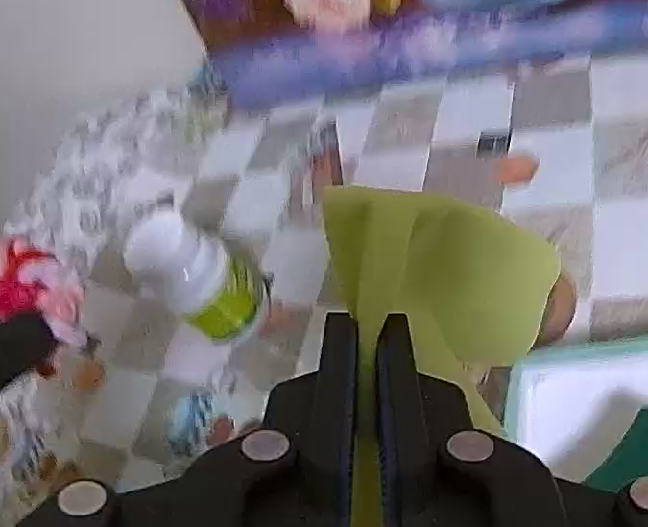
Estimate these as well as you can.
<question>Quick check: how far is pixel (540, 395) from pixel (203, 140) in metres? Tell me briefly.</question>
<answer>Just about 0.439m.</answer>
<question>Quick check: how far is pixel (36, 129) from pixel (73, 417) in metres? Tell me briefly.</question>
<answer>Just about 0.678m.</answer>
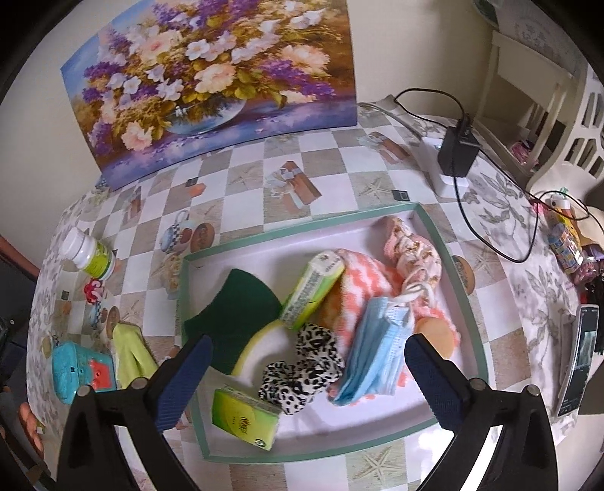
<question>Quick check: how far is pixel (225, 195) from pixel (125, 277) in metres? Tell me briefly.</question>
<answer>Just about 0.215m.</answer>
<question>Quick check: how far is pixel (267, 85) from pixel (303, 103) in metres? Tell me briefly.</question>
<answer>Just about 0.074m.</answer>
